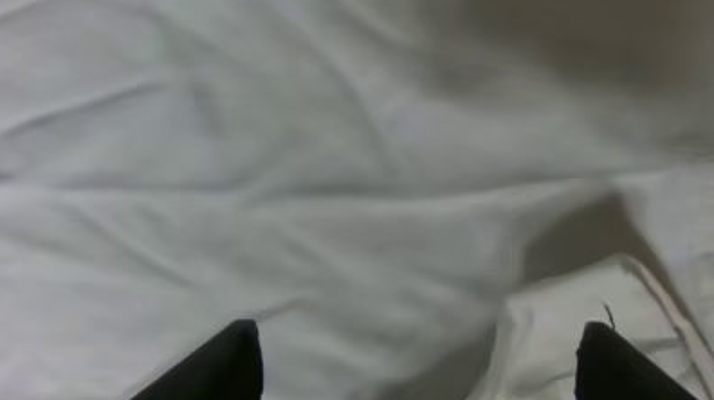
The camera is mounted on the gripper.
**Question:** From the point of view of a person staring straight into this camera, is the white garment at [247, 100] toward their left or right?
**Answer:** Right

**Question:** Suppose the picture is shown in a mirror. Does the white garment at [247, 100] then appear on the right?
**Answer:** Yes

